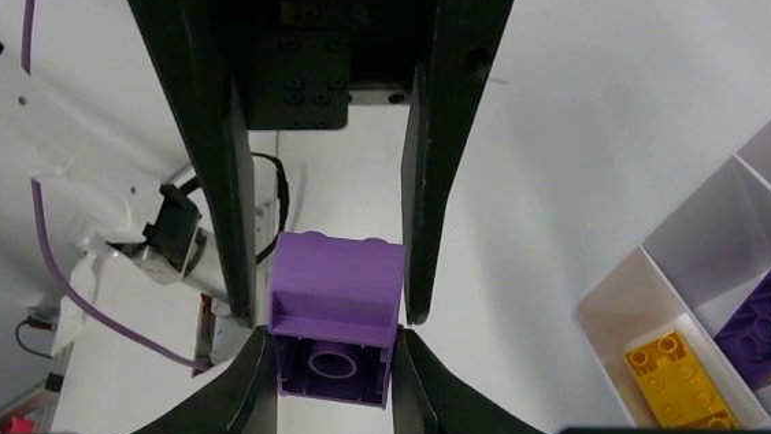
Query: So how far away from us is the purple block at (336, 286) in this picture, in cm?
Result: 12.4 cm
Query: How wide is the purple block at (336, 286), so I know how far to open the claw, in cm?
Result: 3.1 cm
